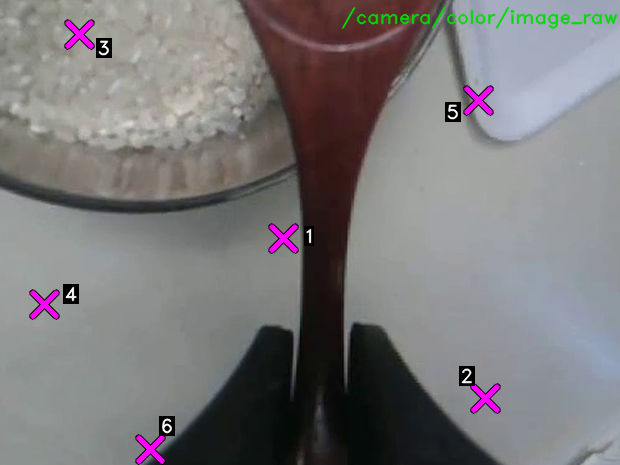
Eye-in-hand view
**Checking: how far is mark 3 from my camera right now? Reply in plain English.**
Measured from the camera, mark 3 is 5.6 inches away.

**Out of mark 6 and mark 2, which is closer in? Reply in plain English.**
From the camera's viewpoint, the closer of mark 6 and mark 2 is mark 6.

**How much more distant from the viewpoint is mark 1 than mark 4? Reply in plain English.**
Subtracting the depth of mark 4 from that of mark 1 gives 1.4 inches.

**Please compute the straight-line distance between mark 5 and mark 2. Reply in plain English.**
Between mark 5 and mark 2, the distance is 9.6 inches.

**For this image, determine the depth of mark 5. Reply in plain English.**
Judging by eye, mark 5 is 10.3 inches from the camera.

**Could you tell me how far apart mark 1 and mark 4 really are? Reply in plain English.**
The vector from mark 1 to mark 4 has a length of 3.7 inches.

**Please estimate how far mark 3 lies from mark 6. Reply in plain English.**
The Euclidean distance from mark 3 to mark 6 measures 8.6 inches.

